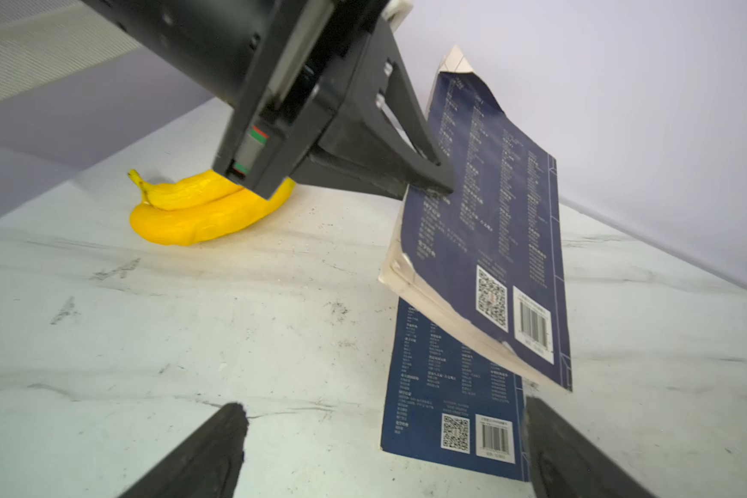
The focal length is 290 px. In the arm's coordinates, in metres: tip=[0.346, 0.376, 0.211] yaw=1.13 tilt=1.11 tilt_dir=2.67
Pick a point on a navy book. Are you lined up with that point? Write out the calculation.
Navy book: at (474, 253)
Going straight down, the gripper lands at: (364, 456)
Offset right in the image ≈ 0.052 m
Offset up in the image ≈ 0.072 m
Image right, in the arm's axes = (cos(yaw), sin(yaw)) = (cos(1.13), sin(1.13)) = (0.427, 0.904)
Image up, in the arm's axes = (-sin(yaw), cos(yaw)) = (-0.904, 0.427)
Move = offset right × image right + offset up × image up = 0.052 × (0.427, 0.904) + 0.072 × (-0.904, 0.427) = (-0.043, 0.078) m
Target = tip + move = (0.346, 0.376) + (-0.043, 0.078) = (0.303, 0.454) m
Length of the move = √((-0.043)² + 0.078²) = 0.089 m
Lined up (within 0.02 m)? 0.089 ≥ 0.02, so no
